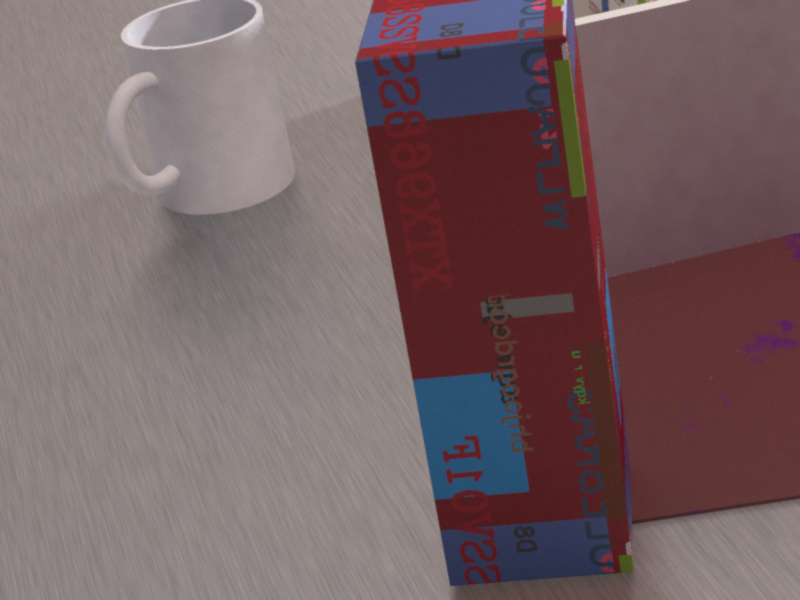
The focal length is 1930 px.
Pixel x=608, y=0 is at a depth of 40.9 in.
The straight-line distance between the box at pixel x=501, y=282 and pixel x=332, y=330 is 10.0 in.
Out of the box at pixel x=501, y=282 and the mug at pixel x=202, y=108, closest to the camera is the box.
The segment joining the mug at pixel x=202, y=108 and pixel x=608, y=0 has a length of 9.1 in.
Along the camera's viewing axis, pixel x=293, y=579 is 27.6 in out.
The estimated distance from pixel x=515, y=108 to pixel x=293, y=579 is 8.2 in.
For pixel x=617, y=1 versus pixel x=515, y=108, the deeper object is pixel x=617, y=1.
